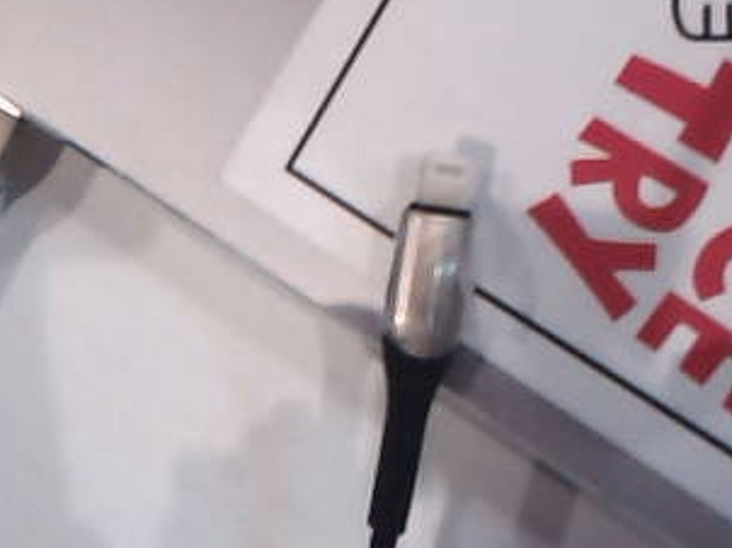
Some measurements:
the surface at (151, 406) depth ... 18.5 cm
3D distance between the surface at (592, 299) and the surface at (643, 236) ... 1.1 cm
the surface at (716, 398) to the surface at (677, 35) straight line ... 4.7 cm
point-to-point distance the surface at (151, 406)–the surface at (689, 255) ... 9.1 cm
sensor-to-surface at (643, 236) distance ... 14.7 cm
the surface at (716, 398) depth (from camera) ... 14.4 cm
